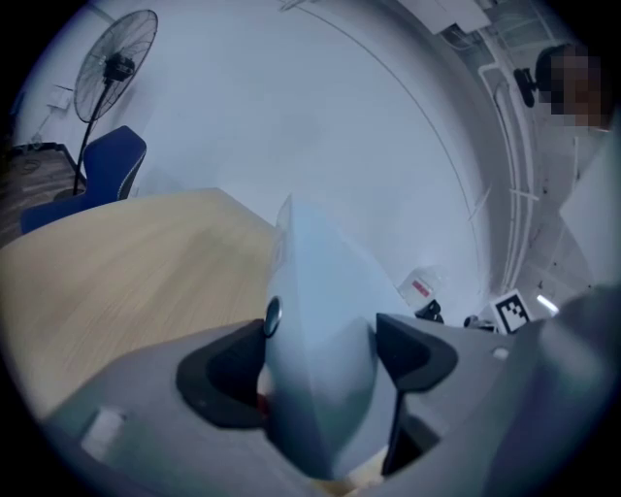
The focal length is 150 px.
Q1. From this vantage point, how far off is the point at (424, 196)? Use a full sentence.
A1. Looking through the camera, the point at (424, 196) is about 96.3 centimetres away.

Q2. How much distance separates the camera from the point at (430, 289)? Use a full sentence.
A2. Relative to the camera, the point at (430, 289) sits at a depth of 106.1 centimetres.

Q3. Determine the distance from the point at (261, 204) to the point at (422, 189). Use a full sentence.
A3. As the crow flies, the point at (261, 204) to the point at (422, 189) is 115.1 centimetres.

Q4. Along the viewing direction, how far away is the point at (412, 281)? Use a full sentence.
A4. Measured from the camera, the point at (412, 281) is 120.6 centimetres away.

